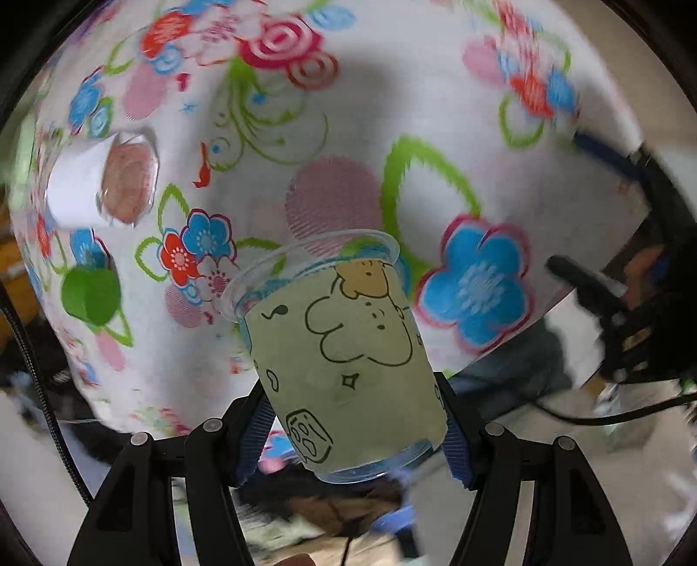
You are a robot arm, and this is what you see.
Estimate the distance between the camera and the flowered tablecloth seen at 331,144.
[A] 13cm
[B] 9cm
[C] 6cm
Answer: A
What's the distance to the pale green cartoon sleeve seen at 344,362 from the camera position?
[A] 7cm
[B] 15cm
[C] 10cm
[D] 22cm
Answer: A
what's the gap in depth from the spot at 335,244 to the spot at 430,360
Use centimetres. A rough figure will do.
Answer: 3cm
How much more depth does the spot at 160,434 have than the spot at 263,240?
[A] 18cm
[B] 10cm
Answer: B
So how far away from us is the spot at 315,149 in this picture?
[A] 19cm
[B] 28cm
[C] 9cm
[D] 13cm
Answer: D
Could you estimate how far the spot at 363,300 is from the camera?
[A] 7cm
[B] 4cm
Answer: A
